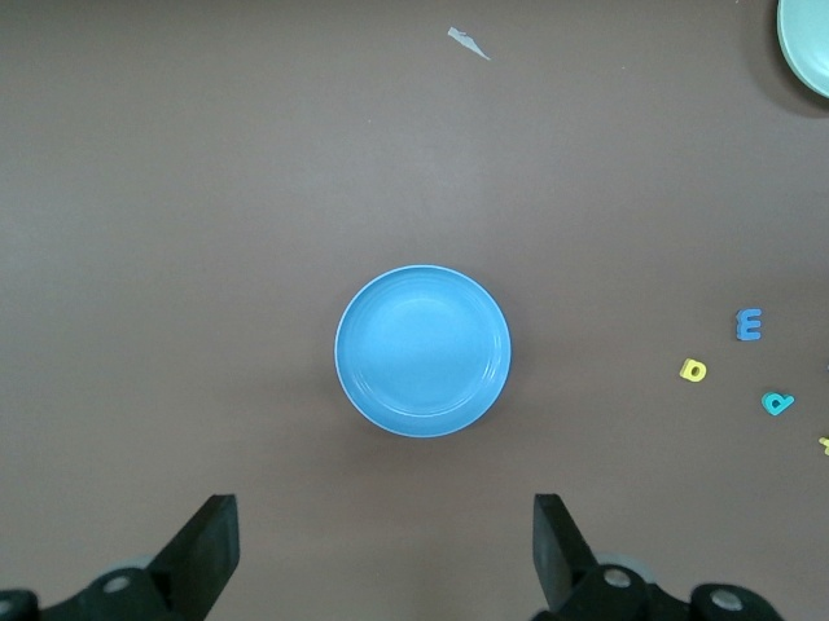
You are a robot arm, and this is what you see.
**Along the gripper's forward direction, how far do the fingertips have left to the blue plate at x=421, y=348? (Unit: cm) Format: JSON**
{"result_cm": 42}

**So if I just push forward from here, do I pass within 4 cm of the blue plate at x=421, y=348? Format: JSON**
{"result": true}

